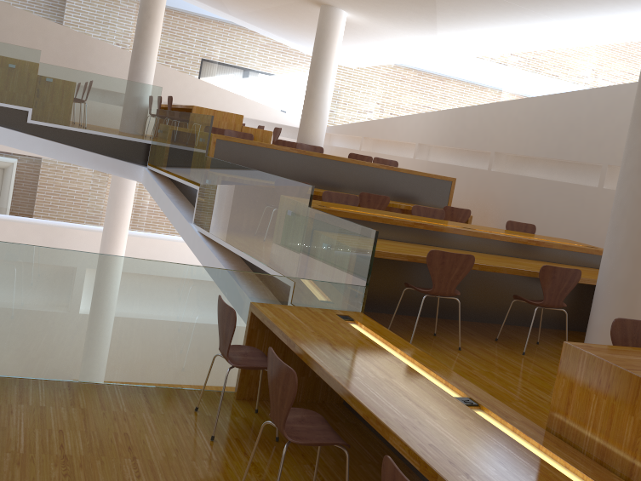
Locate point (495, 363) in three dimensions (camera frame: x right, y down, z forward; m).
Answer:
(1.20, 0.85, 5.17)

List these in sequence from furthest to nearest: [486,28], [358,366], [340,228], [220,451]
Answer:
[486,28]
[340,228]
[220,451]
[358,366]

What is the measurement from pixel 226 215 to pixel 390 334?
3.43 meters

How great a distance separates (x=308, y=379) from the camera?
485cm

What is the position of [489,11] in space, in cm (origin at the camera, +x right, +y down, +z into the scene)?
(209, -283, 915)

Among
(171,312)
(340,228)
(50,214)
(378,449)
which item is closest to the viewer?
(378,449)

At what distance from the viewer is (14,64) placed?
9863mm

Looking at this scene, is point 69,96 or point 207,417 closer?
point 207,417

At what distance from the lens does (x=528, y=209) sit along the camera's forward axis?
933 centimetres

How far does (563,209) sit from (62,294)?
241 inches

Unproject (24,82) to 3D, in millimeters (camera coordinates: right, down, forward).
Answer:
(-3865, -2071, 9943)

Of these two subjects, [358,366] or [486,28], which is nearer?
[358,366]

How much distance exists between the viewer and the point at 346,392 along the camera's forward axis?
3.25 meters

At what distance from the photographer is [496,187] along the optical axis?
9998 mm

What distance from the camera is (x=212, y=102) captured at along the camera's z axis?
50.2 ft

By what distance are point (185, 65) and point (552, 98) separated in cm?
845

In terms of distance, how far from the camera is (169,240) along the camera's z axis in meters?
15.6

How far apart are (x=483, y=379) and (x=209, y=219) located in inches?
160

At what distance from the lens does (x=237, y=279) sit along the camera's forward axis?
4.70 m

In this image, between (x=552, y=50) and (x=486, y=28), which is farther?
(x=486, y=28)

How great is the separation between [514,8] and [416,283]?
4.24 metres

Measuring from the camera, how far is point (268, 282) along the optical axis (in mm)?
4755

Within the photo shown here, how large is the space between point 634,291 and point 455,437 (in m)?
2.91
